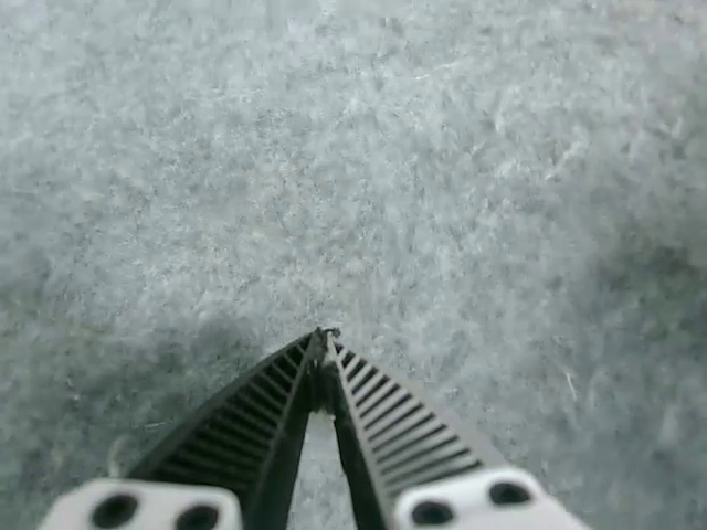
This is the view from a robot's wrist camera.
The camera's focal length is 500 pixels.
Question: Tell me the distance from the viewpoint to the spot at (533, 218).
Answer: 7.4 inches from the camera.

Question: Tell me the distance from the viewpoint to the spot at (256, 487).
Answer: 3.2 inches from the camera.

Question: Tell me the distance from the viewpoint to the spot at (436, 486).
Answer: 3.0 inches from the camera.

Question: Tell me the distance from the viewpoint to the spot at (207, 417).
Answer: 3.8 inches from the camera.

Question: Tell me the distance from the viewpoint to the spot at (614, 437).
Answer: 6.0 inches from the camera.

